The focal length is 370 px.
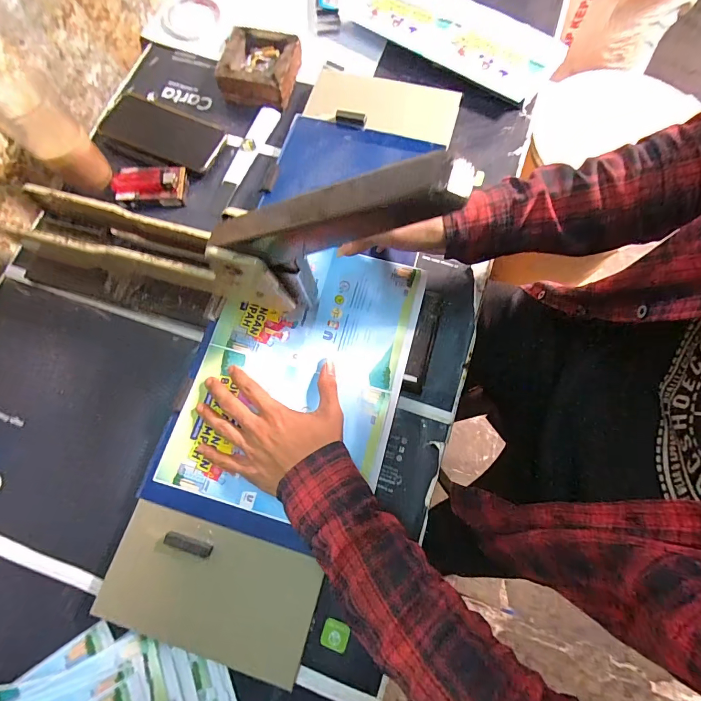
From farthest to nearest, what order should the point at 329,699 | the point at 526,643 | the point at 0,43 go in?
1. the point at 526,643
2. the point at 0,43
3. the point at 329,699

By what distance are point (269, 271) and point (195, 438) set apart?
0.666 ft

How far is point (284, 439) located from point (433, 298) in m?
0.231

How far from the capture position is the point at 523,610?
105.3 cm

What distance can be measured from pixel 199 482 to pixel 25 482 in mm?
216

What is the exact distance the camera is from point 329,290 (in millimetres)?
435

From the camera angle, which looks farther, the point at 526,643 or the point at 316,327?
the point at 526,643

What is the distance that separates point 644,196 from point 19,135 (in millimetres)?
643

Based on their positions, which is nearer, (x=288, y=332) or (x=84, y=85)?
(x=288, y=332)

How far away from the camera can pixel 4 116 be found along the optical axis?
441mm

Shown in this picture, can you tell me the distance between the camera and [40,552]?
399mm

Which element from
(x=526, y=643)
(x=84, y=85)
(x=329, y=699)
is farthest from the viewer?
(x=526, y=643)

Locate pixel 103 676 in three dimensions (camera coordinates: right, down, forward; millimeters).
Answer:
(-218, 288, 330)

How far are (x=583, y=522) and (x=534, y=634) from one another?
3.162 ft

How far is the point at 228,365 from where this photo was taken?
41.8 centimetres

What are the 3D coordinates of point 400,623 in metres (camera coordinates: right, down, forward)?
(0.035, 0.188, 0.258)

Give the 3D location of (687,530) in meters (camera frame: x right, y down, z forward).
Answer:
(0.240, 0.128, 0.266)

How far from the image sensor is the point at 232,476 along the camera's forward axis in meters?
0.387

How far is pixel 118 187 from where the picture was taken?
0.495m

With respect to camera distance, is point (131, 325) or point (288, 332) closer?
point (288, 332)

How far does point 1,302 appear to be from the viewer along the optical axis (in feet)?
1.581

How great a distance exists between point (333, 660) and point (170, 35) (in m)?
0.866

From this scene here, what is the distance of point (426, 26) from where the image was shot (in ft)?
1.813
